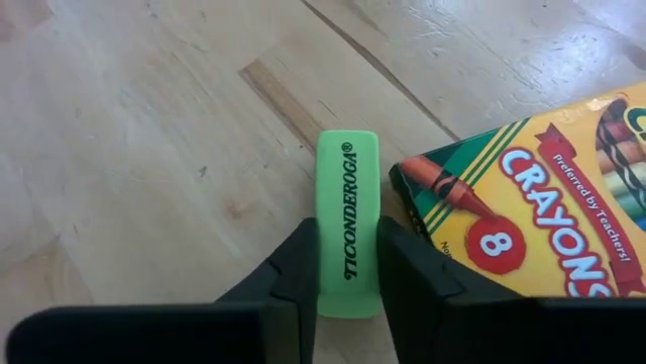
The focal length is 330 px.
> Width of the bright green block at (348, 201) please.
18 mm
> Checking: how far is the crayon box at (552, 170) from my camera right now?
106 mm
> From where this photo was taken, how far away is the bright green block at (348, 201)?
104 mm
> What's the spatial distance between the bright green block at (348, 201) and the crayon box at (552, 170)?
67 mm
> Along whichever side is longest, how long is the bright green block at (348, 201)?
59 mm
